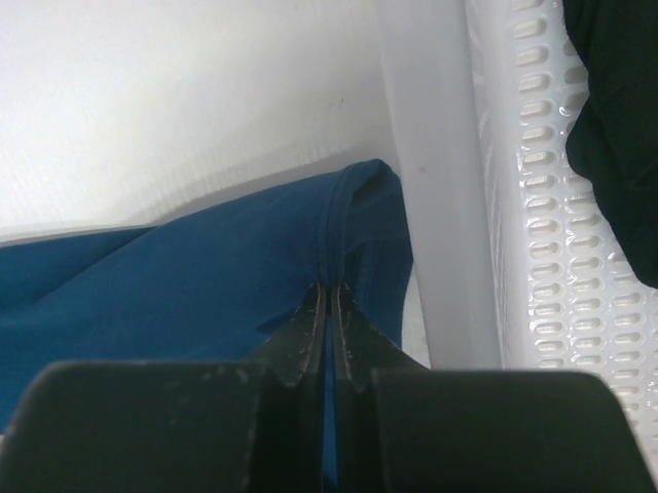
Determine the distance from point 159,63 to point 326,244.
[A] 106 millimeters
[B] 214 millimeters
A
Tell me the distance between the camera and point 159,63.
[A] 310 millimeters
[B] 169 millimeters
[C] 569 millimeters
B
Next, the distance between point 328,238 and point 112,78.
[A] 463 millimeters
[B] 188 millimeters
[C] 295 millimeters
[D] 120 millimeters
D
Estimate the distance between the camera and point 210,346.
[A] 97 millimeters
[B] 195 millimeters
[C] 796 millimeters
[D] 394 millimeters
B
Tell me the distance between the camera and point 328,238.
[A] 156 millimeters
[B] 319 millimeters
A
Point 307,26 and point 189,258: which of them is farther from the lens?
[A] point 307,26
[B] point 189,258
B
Work out how far point 326,244 is from the camera's viewpoint.
[A] 96 millimeters
[B] 419 millimeters
[C] 256 millimeters
[D] 157 millimeters
D
